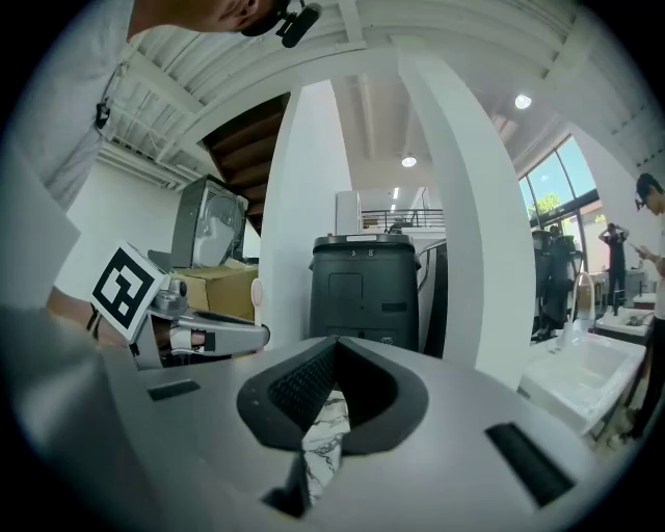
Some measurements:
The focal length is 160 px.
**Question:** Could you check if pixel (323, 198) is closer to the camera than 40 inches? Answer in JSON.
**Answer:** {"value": false}

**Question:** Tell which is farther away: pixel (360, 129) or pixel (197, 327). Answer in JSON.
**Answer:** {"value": "pixel (360, 129)"}

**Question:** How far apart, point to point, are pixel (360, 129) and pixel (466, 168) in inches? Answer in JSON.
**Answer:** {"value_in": 192.3}

